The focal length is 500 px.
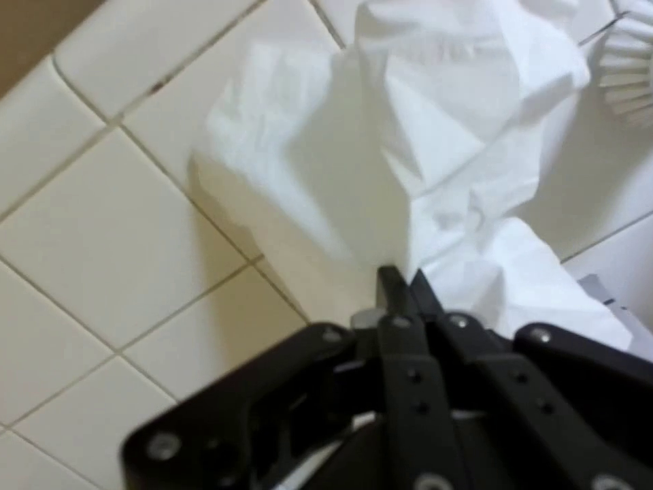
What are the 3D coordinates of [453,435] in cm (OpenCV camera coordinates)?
(2.0, 3.1, 8.1)

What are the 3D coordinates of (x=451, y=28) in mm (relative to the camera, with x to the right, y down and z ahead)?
(36, -63, 146)

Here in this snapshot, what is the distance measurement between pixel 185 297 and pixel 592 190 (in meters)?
0.244

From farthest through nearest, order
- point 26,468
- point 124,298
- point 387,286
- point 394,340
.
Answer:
point 26,468
point 124,298
point 387,286
point 394,340

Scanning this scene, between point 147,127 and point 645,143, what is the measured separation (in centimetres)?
26.2

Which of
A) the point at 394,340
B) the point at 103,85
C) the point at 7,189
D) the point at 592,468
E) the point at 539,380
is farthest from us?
the point at 7,189

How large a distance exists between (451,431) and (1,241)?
0.283 m

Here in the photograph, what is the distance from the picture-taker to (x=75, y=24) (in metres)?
0.231

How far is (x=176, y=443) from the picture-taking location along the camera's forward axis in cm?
8.6

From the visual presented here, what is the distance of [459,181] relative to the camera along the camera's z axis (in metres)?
0.156

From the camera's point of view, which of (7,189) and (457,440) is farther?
(7,189)

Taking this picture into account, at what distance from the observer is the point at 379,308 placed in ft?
0.500

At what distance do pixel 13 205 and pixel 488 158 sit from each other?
0.245m

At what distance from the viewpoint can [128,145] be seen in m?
0.254

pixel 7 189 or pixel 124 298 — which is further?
pixel 124 298

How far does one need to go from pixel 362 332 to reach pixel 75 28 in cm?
20.4

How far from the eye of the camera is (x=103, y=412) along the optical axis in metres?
0.344

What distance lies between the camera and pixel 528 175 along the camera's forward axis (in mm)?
168

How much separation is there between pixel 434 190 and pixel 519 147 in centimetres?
3.6

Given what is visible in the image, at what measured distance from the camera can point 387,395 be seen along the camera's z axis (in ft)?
0.304

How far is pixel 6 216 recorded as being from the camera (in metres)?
0.269

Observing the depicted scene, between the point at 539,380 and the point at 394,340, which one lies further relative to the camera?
the point at 394,340

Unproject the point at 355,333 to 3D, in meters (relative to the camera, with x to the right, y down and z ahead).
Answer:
(0.007, 0.023, 0.129)
